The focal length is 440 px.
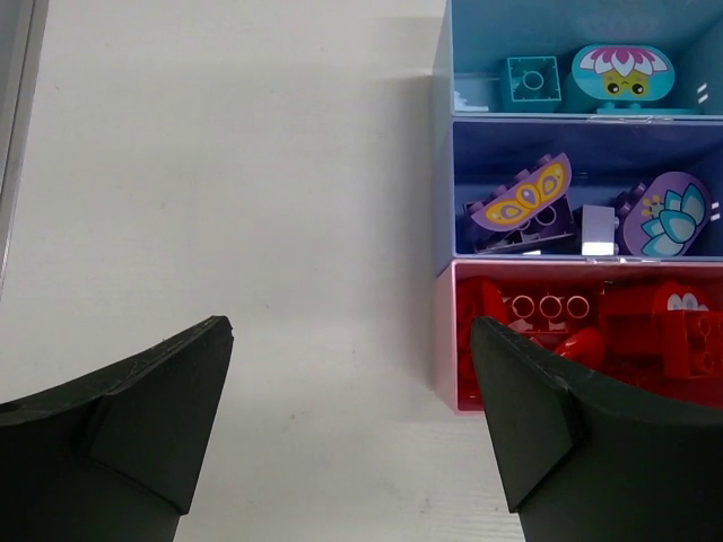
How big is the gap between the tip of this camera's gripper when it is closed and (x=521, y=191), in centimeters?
13.5

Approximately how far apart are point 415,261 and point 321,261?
61mm

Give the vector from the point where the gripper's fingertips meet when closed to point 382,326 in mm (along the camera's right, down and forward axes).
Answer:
(17, 15, 132)

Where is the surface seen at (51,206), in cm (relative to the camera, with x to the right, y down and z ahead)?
(-21.3, -4.8, 29.7)

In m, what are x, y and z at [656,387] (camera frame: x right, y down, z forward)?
(0.169, 0.064, 0.253)

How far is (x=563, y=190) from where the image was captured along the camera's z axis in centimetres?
23.2

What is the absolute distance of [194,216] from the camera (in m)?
0.295

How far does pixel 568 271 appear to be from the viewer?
0.228 m

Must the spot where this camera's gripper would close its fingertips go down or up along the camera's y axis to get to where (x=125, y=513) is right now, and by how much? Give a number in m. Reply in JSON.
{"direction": "down", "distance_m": 0.031}

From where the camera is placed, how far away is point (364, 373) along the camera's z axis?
0.909 ft

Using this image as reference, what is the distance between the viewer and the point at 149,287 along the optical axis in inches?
11.32

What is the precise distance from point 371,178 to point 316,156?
0.132 ft

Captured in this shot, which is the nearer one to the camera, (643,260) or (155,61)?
(643,260)

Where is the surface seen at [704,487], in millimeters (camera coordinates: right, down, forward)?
(40, 25, 51)

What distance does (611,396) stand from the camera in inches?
3.07

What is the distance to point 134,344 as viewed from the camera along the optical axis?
11.09 inches

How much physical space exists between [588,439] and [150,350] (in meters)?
0.099

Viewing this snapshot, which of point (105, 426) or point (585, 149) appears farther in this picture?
point (585, 149)

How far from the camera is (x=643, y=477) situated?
58 mm

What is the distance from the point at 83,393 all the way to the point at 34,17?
369 millimetres

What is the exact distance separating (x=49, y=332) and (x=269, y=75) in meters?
0.227

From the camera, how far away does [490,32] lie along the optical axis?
264 millimetres

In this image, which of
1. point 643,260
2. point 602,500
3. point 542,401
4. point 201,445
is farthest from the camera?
point 643,260

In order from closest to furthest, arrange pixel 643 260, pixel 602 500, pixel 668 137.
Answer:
pixel 602 500 → pixel 643 260 → pixel 668 137

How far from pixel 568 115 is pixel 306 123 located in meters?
0.166

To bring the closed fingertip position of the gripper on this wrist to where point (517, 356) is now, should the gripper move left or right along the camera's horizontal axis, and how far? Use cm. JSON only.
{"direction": "right", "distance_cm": 4.2}

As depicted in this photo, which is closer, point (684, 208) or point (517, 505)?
point (517, 505)
